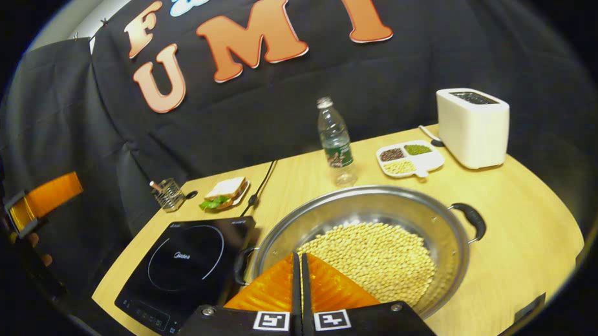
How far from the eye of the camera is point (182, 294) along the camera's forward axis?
233mm

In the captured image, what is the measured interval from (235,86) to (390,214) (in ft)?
2.28

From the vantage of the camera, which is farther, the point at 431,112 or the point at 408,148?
the point at 431,112

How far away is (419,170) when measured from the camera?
41.0 centimetres

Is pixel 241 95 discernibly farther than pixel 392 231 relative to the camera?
Yes

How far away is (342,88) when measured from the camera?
68.4 centimetres

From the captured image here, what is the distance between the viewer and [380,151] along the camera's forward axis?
1.814ft

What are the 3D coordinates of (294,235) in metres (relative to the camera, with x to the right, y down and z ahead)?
(-0.007, 0.123, 0.318)

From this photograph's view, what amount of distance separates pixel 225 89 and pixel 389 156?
0.63 m

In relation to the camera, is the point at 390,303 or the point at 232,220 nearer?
the point at 390,303

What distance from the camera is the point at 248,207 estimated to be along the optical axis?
475 mm

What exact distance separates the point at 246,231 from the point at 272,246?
0.304 feet

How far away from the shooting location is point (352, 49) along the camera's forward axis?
0.60 meters

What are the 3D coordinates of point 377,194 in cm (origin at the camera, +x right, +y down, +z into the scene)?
(12.6, 4.9, 31.6)

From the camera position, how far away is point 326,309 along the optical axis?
78 millimetres

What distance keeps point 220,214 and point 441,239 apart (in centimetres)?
50.2

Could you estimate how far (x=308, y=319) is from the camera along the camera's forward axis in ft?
0.23

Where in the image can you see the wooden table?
(521, 251)

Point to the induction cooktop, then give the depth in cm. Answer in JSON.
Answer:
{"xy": [185, 263], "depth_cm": 30.1}
